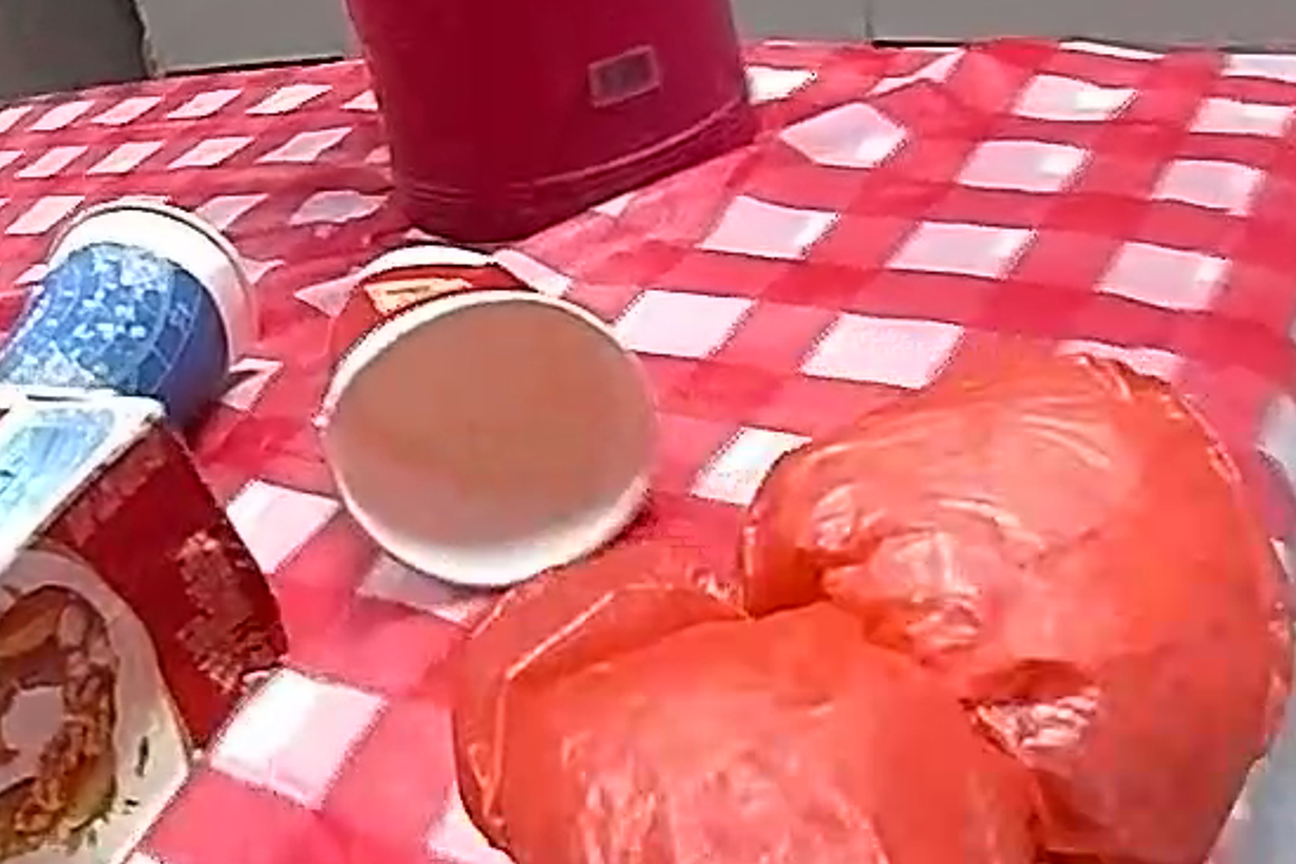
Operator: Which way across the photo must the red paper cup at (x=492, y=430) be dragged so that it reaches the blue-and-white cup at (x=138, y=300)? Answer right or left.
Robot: Left.
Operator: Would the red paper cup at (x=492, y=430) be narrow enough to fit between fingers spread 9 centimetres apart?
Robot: Yes.
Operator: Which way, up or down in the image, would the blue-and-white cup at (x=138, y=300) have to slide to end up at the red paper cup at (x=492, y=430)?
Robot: Down.
